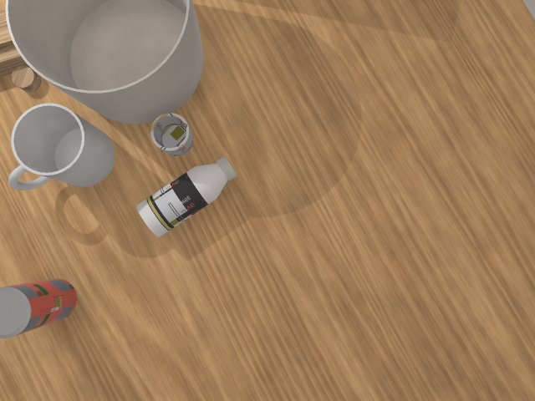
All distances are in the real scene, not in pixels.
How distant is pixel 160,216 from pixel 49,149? about 17.8 cm
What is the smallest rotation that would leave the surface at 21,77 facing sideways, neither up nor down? about 90 deg
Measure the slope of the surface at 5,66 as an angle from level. about 90 deg
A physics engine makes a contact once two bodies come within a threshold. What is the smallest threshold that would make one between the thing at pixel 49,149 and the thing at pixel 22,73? about 7.2 cm
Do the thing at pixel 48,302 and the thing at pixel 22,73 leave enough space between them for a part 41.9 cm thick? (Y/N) N
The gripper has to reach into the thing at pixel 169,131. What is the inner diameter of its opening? about 4.1 cm
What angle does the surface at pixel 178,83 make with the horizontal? about 88 deg
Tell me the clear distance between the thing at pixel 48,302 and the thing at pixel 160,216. about 13.0 cm
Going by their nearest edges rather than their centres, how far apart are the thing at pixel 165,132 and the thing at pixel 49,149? about 6.0 cm
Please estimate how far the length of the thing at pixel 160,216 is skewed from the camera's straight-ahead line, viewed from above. about 59 deg
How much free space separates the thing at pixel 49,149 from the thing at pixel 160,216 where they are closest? about 6.3 cm
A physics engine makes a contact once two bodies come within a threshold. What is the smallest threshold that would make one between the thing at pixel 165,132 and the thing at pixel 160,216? about 2.6 cm
